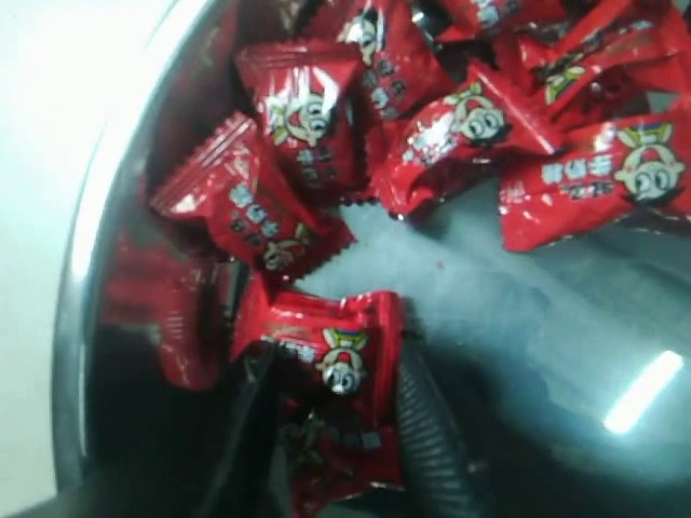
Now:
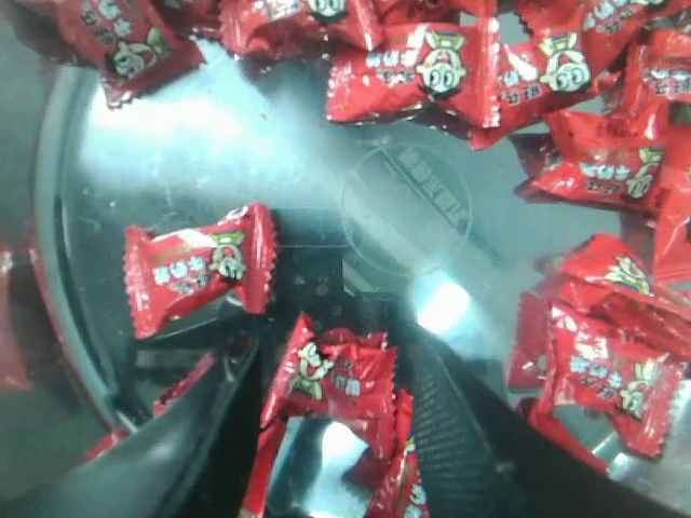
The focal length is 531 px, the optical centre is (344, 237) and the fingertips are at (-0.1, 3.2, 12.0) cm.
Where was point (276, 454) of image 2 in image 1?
out of view
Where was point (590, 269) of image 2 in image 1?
out of view
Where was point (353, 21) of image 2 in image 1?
[519, 130]
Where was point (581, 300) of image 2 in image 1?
out of view
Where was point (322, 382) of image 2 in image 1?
out of view
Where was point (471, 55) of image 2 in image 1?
[685, 144]
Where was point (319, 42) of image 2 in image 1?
[482, 169]
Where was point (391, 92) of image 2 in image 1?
[585, 208]
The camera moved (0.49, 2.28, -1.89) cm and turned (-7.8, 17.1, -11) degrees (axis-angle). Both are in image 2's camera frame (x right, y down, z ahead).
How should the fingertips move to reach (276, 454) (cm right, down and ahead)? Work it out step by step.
In image 1: out of view, so can't triangulate
Depth ≈ 14.4 cm
Right of the camera = (x - centre x) * depth / focal length = (276 - 344) * 14.4 / 531 = -1.8 cm
Down from the camera = (y - centre y) * depth / focal length = (454 - 237) * 14.4 / 531 = 5.9 cm
From the fingertips = (right, down, depth) - fingertips = (-1.8, 5.9, 14.4) - (-0.1, 3.2, 12.0) = (-1.7, 2.7, 2.4) cm
Would closing now pinch that exact spot? no
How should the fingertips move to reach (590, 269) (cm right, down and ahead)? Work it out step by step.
In image 1: out of view, so can't triangulate
Depth ≈ 14.2 cm
Right of the camera = (x - centre x) * depth / focal length = (590 - 344) * 14.2 / 531 = 6.6 cm
Down from the camera = (y - centre y) * depth / focal length = (269 - 237) * 14.2 / 531 = 0.9 cm
From the fingertips = (right, down, depth) - fingertips = (6.6, 0.9, 14.2) - (-0.1, 3.2, 12.0) = (6.7, -2.3, 2.2) cm
Would closing now pinch that exact spot? no
